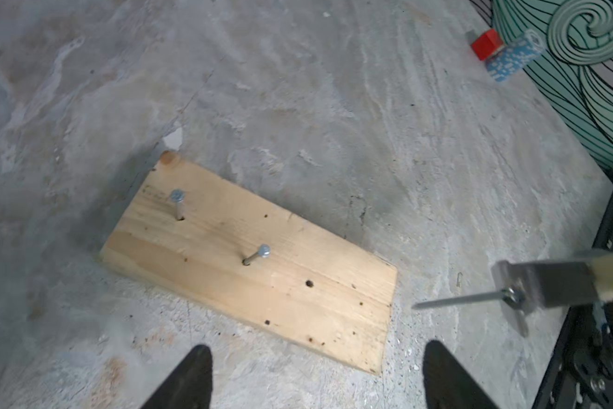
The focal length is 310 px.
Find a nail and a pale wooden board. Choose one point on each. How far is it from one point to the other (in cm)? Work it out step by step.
Nail: at (263, 253), depth ~ 18.4 cm
Pale wooden board: at (188, 255), depth ~ 20.5 cm
Gap across the image ~ 5.3 cm
Depth gap = 20.5 - 18.4 = 2.1 cm
Straight-line distance = sqrt(gap across the image**2 + depth gap**2) = sqrt(5.3**2 + 2.1**2) = 5.7 cm
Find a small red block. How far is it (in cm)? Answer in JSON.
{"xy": [489, 42], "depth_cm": 48.5}
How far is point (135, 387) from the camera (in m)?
0.202
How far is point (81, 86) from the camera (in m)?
0.253
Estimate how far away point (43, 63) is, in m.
0.248
